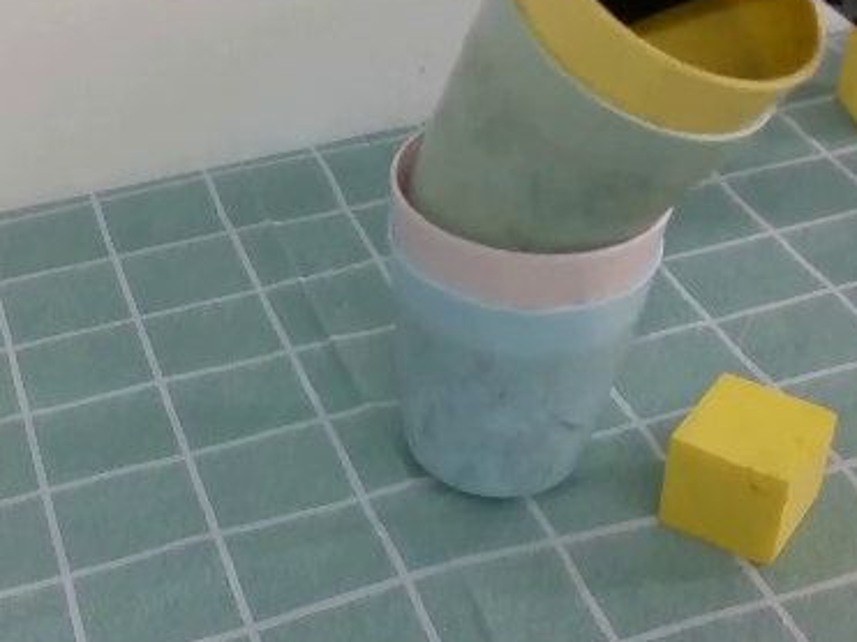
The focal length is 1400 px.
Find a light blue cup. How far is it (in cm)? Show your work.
Location: (502, 412)
Endpoints: (398, 304), (615, 367)
Size in pixels = sqrt((615 - 398)^2 + (367 - 304)^2) = 226 px
Physical size: about 6.9 cm
Distance = focal length * physical size / size in pixels = 1400 * 6.9 / 226 = 42.7 cm
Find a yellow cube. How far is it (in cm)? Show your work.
Location: (747, 460)
Endpoints: (715, 543), (775, 388)
Size in pixels = sqrt((775 - 715)^2 + (543 - 388)^2) = 166 px
Physical size: about 5.0 cm
Distance = focal length * physical size / size in pixels = 1400 * 5.0 / 166 = 42.2 cm
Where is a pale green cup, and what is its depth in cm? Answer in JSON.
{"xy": [527, 132], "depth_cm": 34.1}
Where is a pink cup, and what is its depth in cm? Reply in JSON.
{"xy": [516, 271], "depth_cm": 37.6}
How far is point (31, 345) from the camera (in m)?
0.53
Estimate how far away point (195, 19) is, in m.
0.57
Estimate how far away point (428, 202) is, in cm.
38.4
